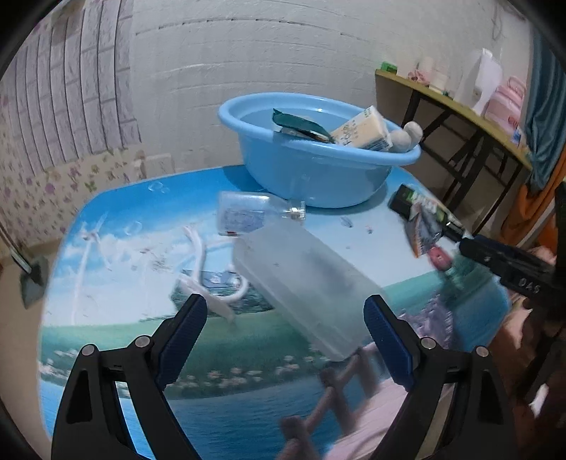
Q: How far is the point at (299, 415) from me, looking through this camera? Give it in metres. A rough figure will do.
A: 0.11 m.
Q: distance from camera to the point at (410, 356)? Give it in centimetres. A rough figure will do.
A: 6 cm.
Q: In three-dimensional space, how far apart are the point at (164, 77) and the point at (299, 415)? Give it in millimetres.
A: 802 mm.
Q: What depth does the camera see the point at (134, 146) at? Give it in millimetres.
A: 587 mm.
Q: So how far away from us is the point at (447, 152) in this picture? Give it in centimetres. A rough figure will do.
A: 110 cm.
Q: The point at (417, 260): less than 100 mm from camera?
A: No.
